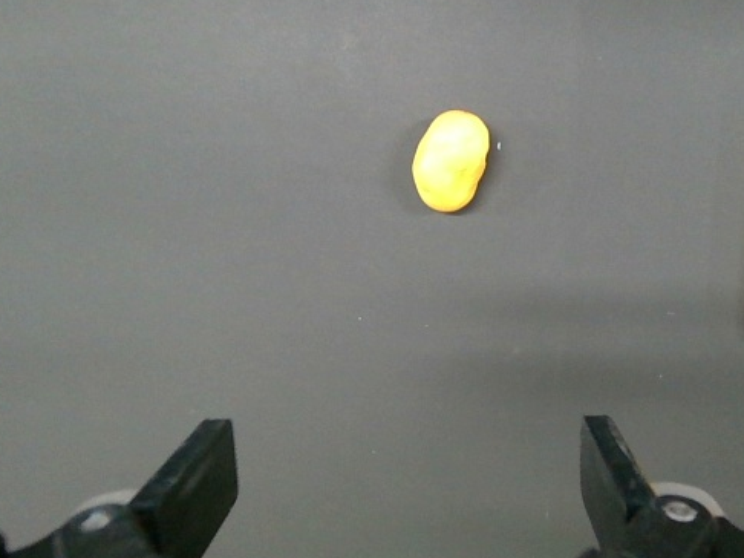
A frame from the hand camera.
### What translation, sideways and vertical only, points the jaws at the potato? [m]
0.016 metres right / 0.092 metres up

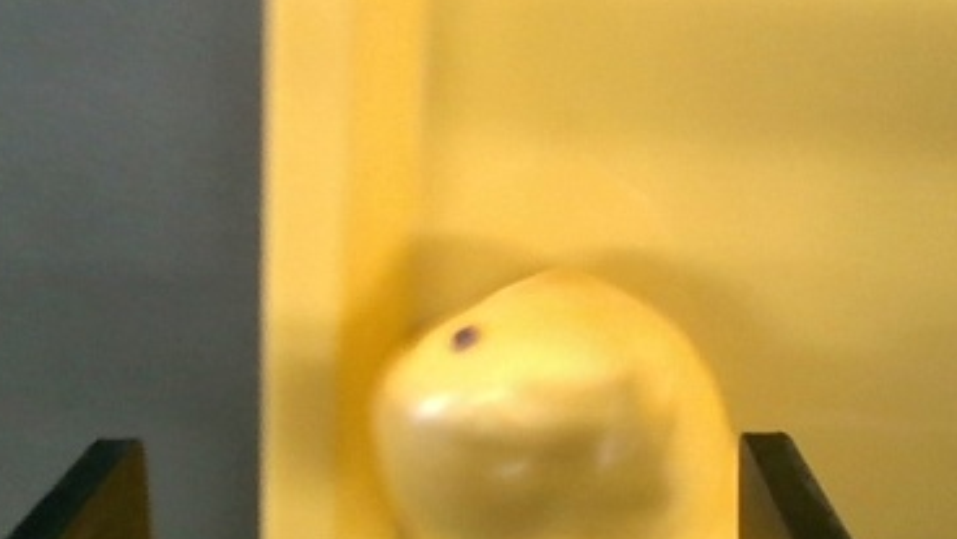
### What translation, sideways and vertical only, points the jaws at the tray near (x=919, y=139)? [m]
0.093 metres right / 0.055 metres up

